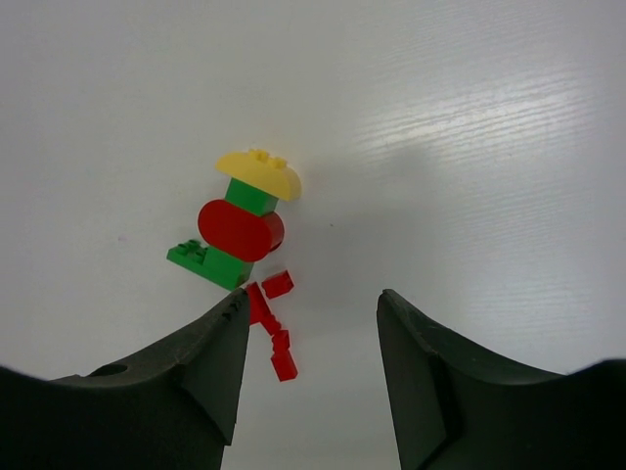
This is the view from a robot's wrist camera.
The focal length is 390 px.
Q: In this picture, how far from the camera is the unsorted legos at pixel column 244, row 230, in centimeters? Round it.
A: Approximately 29 cm
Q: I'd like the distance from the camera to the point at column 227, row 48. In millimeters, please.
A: Approximately 297 mm
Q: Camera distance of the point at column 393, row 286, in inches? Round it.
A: Approximately 12 in
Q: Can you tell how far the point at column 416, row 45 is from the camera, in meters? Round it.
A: Approximately 0.27 m
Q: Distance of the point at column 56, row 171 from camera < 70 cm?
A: Yes
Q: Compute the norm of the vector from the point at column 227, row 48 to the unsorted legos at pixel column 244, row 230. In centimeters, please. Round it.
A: Approximately 14 cm
